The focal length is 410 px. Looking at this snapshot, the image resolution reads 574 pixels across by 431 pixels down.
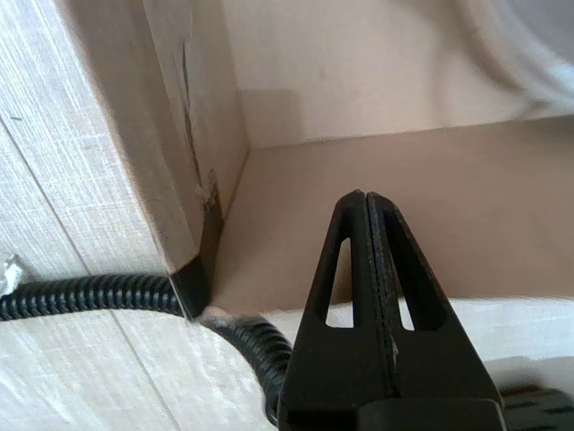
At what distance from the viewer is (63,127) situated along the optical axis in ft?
0.799

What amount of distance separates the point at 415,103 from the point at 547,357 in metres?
0.256

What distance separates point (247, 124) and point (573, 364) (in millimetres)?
340

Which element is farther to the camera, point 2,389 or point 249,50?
point 2,389

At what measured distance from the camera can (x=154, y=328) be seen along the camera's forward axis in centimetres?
31.4

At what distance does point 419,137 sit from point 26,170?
8.98 inches

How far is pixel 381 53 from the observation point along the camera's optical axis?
0.221m

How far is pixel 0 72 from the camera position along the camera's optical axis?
0.229 metres

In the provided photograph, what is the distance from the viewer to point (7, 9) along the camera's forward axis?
0.217 m

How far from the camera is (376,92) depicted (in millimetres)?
231

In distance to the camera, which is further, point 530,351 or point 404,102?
point 530,351

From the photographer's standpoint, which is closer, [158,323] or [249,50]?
[249,50]

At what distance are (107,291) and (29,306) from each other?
0.053 m

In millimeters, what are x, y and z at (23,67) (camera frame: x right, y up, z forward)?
(-136, 77, 228)

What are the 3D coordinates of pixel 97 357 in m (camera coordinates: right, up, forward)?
(-0.143, -0.108, 0.323)

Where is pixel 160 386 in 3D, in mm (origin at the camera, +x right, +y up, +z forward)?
(-103, -140, 342)

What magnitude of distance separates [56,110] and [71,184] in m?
0.044

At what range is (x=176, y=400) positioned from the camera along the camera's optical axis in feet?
1.151

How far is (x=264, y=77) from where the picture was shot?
0.232m

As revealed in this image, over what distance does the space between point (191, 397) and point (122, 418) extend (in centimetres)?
6.2

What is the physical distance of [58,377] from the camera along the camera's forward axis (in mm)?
331
